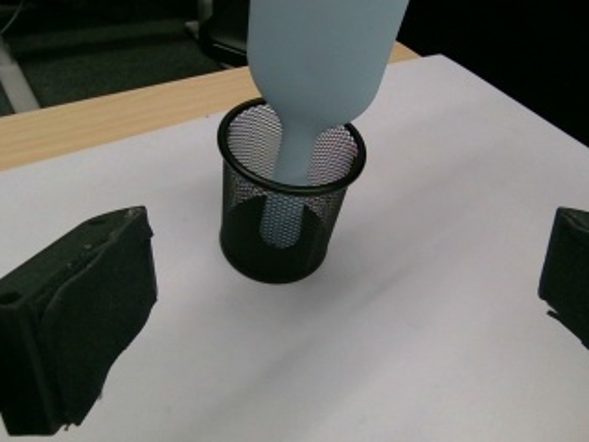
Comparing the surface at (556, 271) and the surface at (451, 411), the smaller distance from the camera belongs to the surface at (556, 271).
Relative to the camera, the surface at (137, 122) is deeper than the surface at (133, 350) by 6.6 inches.
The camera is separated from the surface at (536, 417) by 9.9 inches.
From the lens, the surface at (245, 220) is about 9.9 inches away.
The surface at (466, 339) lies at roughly 11.1 inches from the camera.
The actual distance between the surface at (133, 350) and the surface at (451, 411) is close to 7.9 inches.
